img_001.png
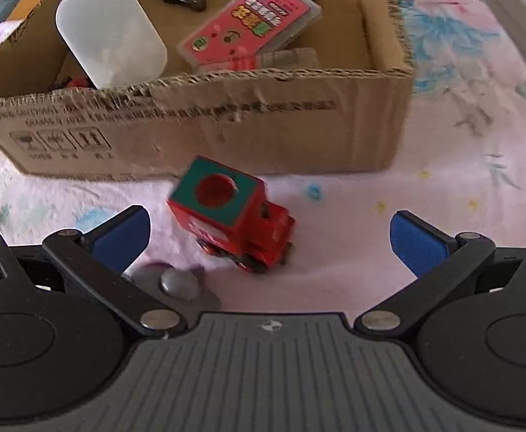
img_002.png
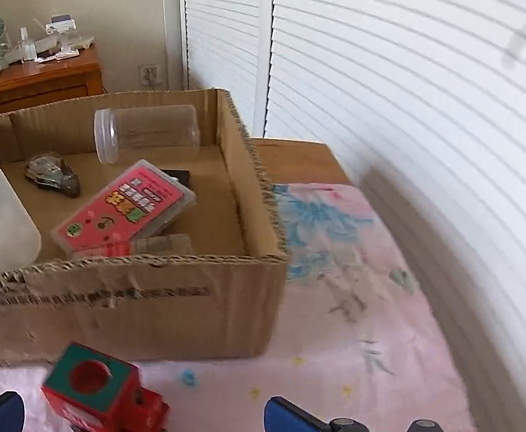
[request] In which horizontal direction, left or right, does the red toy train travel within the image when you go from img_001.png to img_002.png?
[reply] left
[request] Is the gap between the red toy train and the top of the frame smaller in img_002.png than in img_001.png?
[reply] no
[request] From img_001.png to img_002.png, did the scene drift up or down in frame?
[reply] down
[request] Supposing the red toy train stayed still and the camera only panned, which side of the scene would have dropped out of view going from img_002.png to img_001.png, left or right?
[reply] right
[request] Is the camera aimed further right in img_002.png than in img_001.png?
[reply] yes
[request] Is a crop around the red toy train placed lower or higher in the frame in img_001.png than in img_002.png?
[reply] higher
